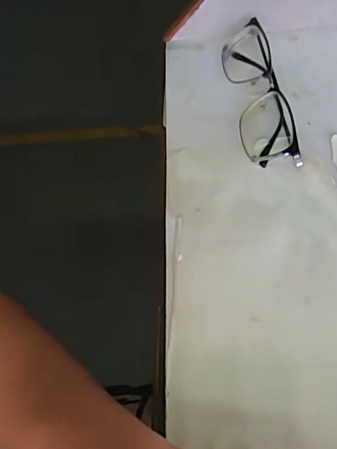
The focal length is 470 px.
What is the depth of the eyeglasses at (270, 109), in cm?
37.3
